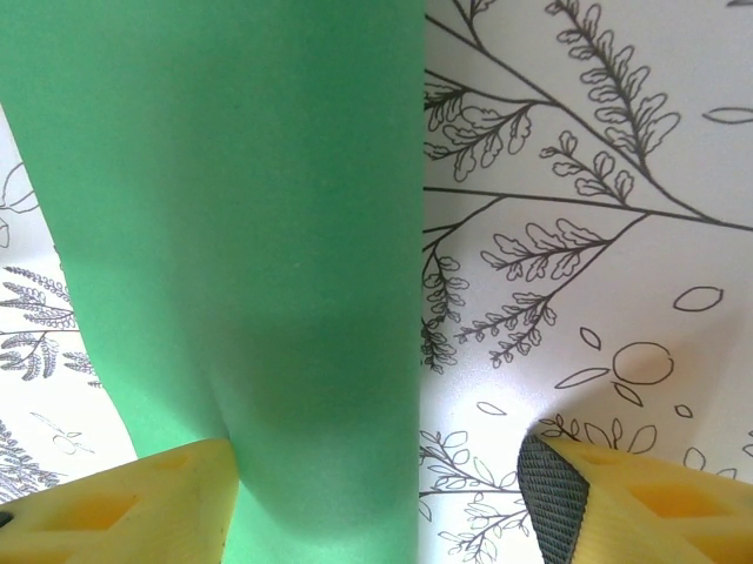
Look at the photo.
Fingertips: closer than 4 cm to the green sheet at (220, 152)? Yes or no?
No

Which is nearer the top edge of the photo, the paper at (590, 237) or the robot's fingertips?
The paper at (590, 237) is closer to the top edge than the robot's fingertips.

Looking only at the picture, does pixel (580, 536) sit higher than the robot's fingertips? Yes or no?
No.

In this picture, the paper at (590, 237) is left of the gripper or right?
I'd say right.

